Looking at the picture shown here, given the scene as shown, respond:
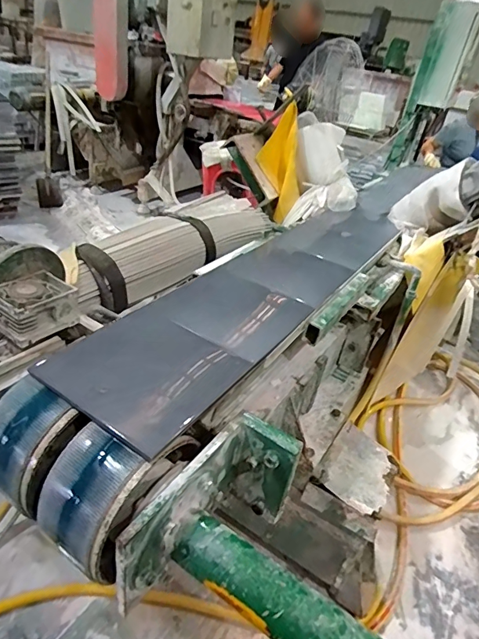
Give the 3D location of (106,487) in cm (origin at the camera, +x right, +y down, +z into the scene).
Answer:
(-20.2, 25.5, 65.2)

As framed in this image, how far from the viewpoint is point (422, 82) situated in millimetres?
2394

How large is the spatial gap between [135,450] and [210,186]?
2156 millimetres

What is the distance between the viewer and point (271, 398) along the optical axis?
1061mm

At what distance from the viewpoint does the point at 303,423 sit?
4.228ft

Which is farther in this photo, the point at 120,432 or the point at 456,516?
the point at 456,516

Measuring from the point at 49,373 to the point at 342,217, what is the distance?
1.494 meters

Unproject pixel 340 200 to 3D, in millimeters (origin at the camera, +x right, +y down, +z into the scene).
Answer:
(422, -501, 1847)

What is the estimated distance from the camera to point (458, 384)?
2.254 meters

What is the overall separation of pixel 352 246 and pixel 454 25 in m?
1.306

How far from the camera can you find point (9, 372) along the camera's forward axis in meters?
0.811

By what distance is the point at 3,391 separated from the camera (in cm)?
77.4

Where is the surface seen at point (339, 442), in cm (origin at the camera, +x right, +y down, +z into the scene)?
(29.0, 36.1, 128.3)

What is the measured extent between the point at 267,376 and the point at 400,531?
2.747ft

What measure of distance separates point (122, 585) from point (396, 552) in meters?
1.117

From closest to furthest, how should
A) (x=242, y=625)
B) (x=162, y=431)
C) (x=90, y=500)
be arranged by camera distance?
(x=90, y=500), (x=162, y=431), (x=242, y=625)

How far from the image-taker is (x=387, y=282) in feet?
4.824

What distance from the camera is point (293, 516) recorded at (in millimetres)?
1229

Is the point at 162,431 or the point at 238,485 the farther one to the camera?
the point at 238,485

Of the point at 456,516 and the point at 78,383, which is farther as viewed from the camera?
the point at 456,516

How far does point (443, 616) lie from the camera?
1.327 meters

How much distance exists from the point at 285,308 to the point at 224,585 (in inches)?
24.84

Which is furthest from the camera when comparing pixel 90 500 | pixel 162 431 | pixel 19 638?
pixel 19 638
